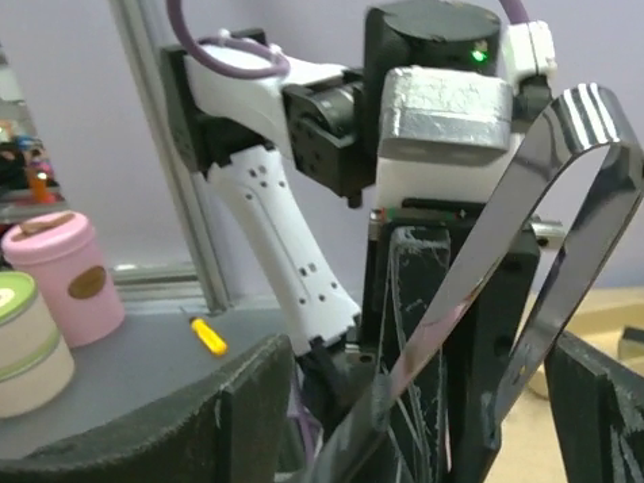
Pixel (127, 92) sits 84.8 centimeters from the camera.
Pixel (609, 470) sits 6.5 centimeters from the camera.
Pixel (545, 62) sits 18.7 centimeters from the camera.
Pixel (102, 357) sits 86.2 centimeters from the camera.
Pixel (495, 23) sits 25.4 centimeters from the camera.
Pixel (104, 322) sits 89.8 centimeters from the camera.
